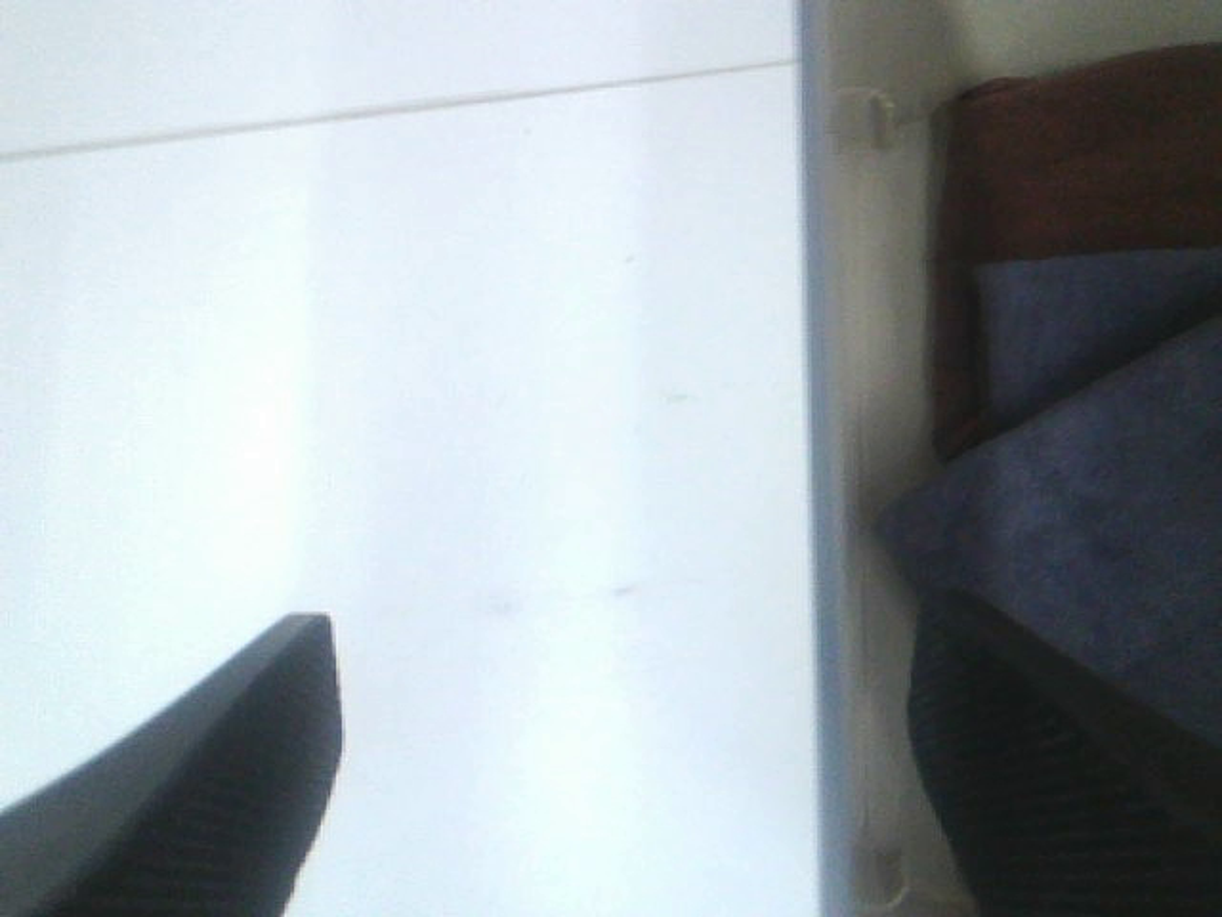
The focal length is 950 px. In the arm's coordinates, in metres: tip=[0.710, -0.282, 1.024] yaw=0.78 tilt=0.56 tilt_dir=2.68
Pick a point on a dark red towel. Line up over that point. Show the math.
Dark red towel: pixel (1079, 172)
Where the gripper would land: (729, 608)
Gap right in the image ≈ 0.138 m
Gap up in the image ≈ 0.165 m
Image right, in the arm's axes = (cos(yaw), sin(yaw)) = (cos(0.78), sin(0.78)) = (0.711, 0.703)
Image up, in the arm's axes = (-sin(yaw), cos(yaw)) = (-0.703, 0.711)
Move = gap right × image right + gap up × image up = 0.138 × (0.711, 0.703) + 0.165 × (-0.703, 0.711) = (-0.018, 0.214) m
New position = tip + move = (0.710, -0.282) + (-0.018, 0.214) = (0.692, -0.068) m
Distance to move = √((-0.018)² + 0.214²) = 0.215 m
Lined up before moving (within 0.02 m)? 0.215 ≥ 0.02, so no
